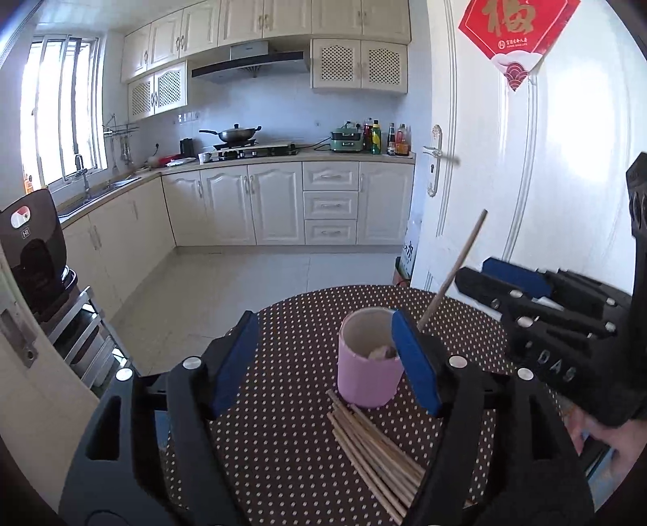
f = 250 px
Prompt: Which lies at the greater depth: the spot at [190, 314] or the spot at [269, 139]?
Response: The spot at [269, 139].

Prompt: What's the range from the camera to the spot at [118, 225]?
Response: 3.9 ft.

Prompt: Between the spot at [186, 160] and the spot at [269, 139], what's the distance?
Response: 2.4 ft.

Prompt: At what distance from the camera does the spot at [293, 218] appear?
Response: 6.0 ft.

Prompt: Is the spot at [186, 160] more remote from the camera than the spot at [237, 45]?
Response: Yes.

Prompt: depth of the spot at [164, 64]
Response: 4.4 ft.

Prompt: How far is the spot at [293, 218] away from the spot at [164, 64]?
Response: 5.9 ft.

